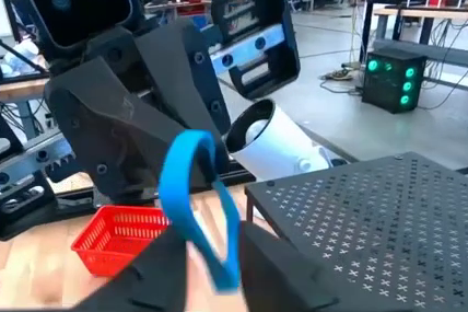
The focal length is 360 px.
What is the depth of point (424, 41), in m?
3.403
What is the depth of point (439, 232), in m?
0.310
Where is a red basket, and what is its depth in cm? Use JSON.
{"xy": [123, 228], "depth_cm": 58.6}
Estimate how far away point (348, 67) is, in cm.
412.8
